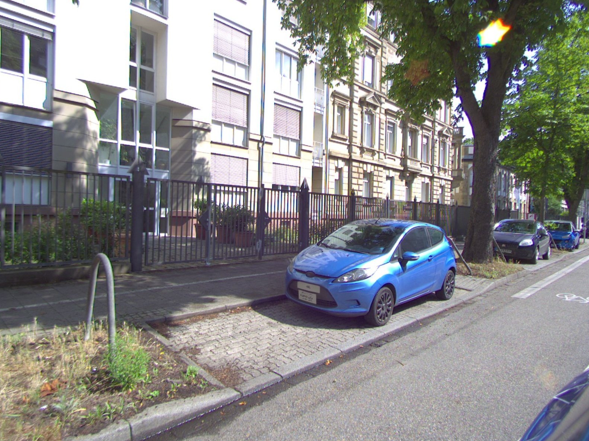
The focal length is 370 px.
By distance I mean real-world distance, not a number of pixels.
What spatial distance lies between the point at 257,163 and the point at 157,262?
10492mm

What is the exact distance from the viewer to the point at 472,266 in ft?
32.7

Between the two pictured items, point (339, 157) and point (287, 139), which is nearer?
point (287, 139)

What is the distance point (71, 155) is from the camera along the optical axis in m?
11.7

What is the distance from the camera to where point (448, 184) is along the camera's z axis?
3472cm

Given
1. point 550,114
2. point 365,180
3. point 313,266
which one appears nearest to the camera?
point 313,266

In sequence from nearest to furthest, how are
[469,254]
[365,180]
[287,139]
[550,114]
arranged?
[469,254] < [550,114] < [287,139] < [365,180]

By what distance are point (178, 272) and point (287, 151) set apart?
13.0 metres

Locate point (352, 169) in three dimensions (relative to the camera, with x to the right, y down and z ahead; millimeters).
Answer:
(3610, -3070, 23496)

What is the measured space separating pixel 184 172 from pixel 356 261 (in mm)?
11366

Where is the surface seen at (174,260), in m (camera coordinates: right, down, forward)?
(-3.01, 0.97, 9.07)

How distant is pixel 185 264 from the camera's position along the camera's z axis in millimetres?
8689

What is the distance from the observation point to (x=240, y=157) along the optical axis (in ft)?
55.9

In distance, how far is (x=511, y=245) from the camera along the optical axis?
13038 millimetres

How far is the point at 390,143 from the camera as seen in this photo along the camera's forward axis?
28144 millimetres

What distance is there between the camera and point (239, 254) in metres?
10.5

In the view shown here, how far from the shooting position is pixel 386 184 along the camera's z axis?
2688 cm

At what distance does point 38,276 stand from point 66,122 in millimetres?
7389

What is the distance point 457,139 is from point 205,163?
1105 inches

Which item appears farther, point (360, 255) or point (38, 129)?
point (38, 129)

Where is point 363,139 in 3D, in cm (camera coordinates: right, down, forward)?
(448, -508, 2428)

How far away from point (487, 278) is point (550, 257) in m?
8.12

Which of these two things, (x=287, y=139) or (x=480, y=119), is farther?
(x=287, y=139)
